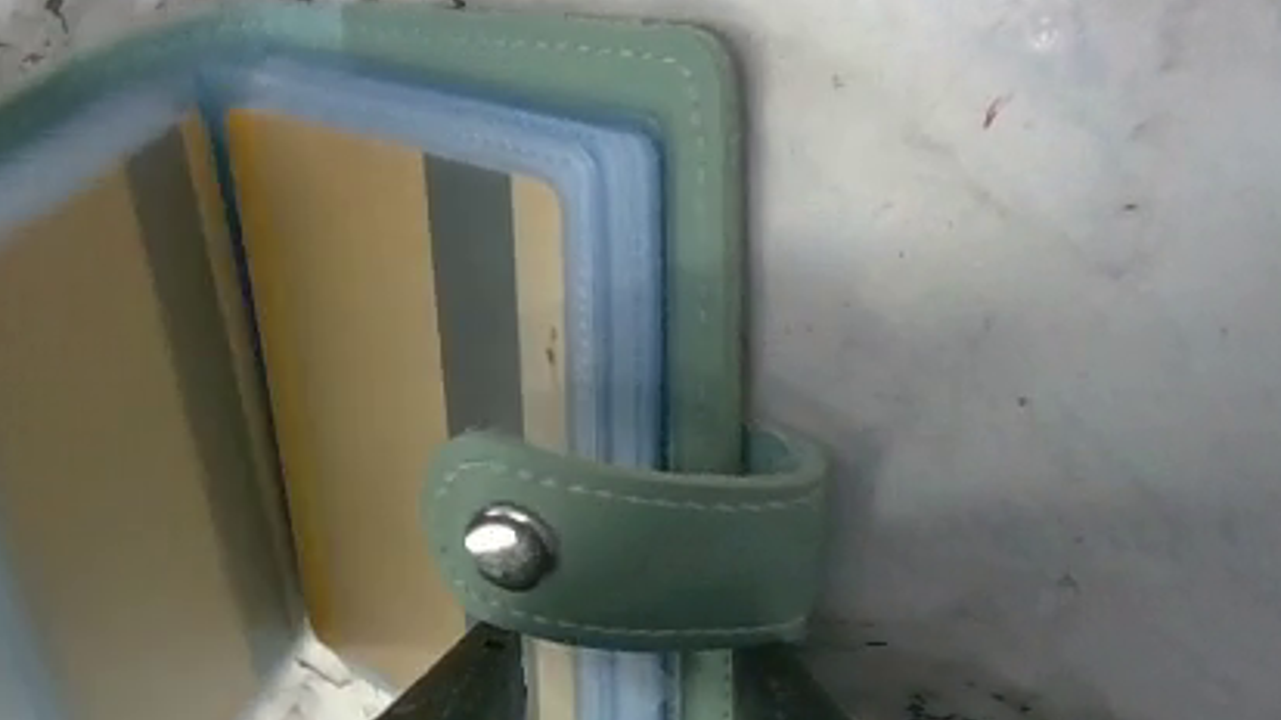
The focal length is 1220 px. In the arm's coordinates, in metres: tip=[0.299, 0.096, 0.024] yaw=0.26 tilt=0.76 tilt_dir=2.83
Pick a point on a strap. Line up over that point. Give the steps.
Strap: at (668, 560)
Going straight down, the gripper lands at: (686, 605)
Error right in the image ≈ 0.014 m
Error up in the image ≈ 0.021 m
Image right, in the arm's axes = (cos(yaw), sin(yaw)) = (cos(0.26), sin(0.26)) = (0.966, 0.257)
Image up, in the arm's axes = (-sin(yaw), cos(yaw)) = (-0.257, 0.966)
Move = error right · image right + error up · image up = 0.014 · (0.966, 0.257) + 0.021 · (-0.257, 0.966) = (0.008, 0.024) m
New position = tip + move = (0.299, 0.096) + (0.008, 0.024) = (0.307, 0.120) m
Distance to move = √(0.008² + 0.024²) = 0.025 m
Lined up to begin with (within 0.02 m)? 0.025 ≥ 0.02, so no
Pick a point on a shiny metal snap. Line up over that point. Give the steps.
Shiny metal snap: at (510, 541)
Going straight down, the gripper lands at: (686, 605)
Error right in the image ≈ 0.002 m
Error up in the image ≈ 0.024 m
Image right, in the arm's axes = (cos(yaw), sin(yaw)) = (cos(0.26), sin(0.26)) = (0.966, 0.257)
Image up, in the arm's axes = (-sin(yaw), cos(yaw)) = (-0.257, 0.966)
Move = error right · image right + error up · image up = 0.002 · (0.966, 0.257) + 0.024 · (-0.257, 0.966) = (-0.004, 0.024) m
New position = tip + move = (0.299, 0.096) + (-0.004, 0.024) = (0.295, 0.120) m
Distance to move = √((-0.004)² + 0.024²) = 0.024 m
Lined up to begin with (within 0.02 m)? 0.024 ≥ 0.02, so no
